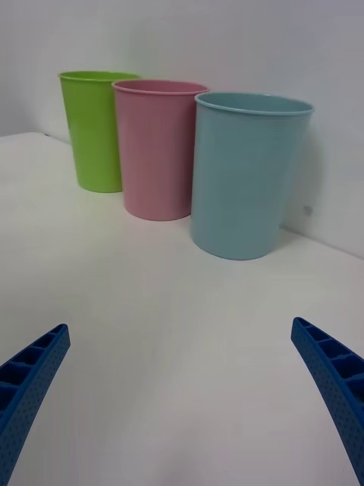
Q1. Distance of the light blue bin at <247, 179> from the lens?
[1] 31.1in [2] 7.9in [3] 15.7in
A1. [3]

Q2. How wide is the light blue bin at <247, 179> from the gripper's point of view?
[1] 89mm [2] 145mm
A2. [2]

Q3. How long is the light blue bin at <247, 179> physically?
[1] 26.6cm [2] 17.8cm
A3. [1]

